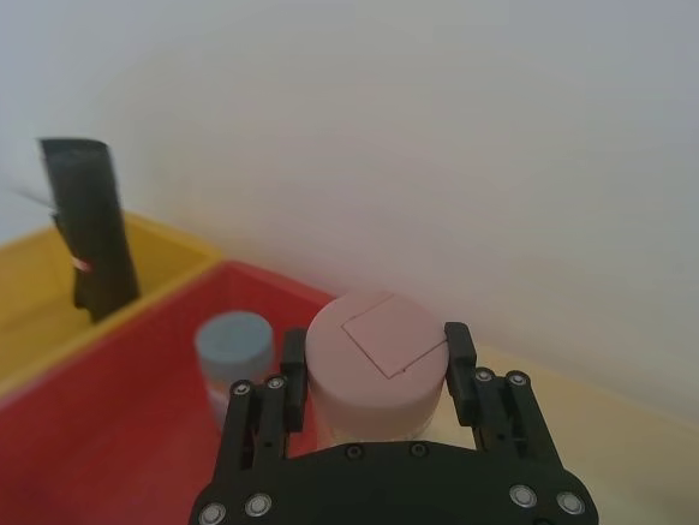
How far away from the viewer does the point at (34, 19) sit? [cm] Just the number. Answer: 47.4
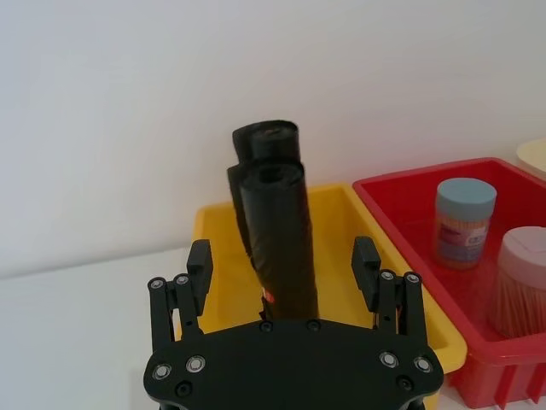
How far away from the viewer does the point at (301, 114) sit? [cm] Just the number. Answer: 38.7
